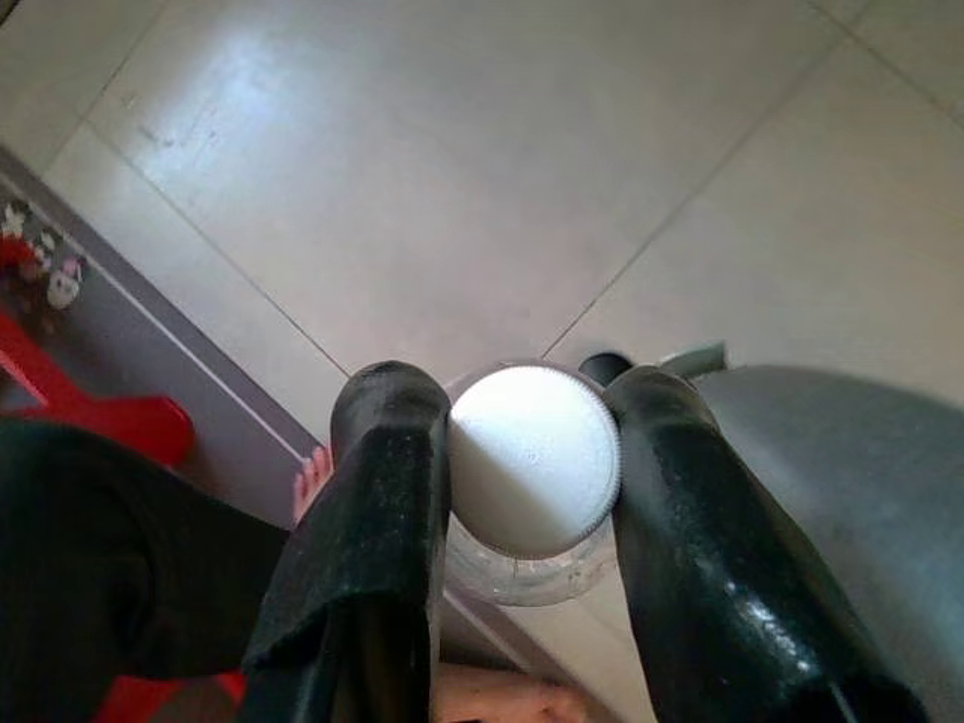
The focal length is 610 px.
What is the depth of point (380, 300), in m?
0.64
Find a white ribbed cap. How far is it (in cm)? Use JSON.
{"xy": [533, 440], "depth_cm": 8.7}
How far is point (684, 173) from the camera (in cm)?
58.6
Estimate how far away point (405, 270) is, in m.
0.64
